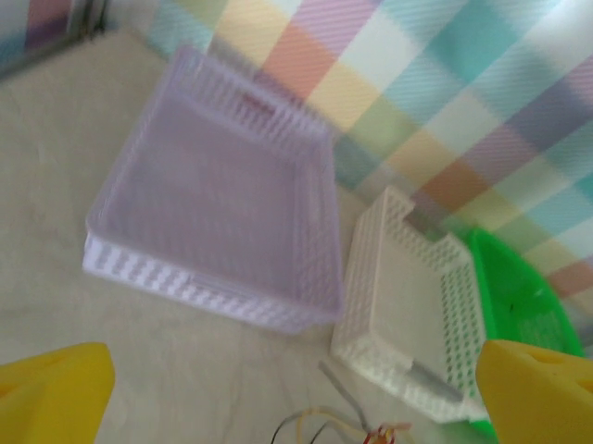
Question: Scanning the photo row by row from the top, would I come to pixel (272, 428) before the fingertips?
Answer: No.

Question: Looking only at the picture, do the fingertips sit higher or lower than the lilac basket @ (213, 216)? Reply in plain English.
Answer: In the picture, the fingertips appear lower than the lilac basket @ (213, 216).

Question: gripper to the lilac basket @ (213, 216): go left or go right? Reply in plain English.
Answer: The lilac basket? left.

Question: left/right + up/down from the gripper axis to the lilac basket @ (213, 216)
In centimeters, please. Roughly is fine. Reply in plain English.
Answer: Go 10 cm left and 12 cm down.

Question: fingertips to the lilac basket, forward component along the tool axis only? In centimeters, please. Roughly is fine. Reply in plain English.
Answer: Approx. 34 cm.

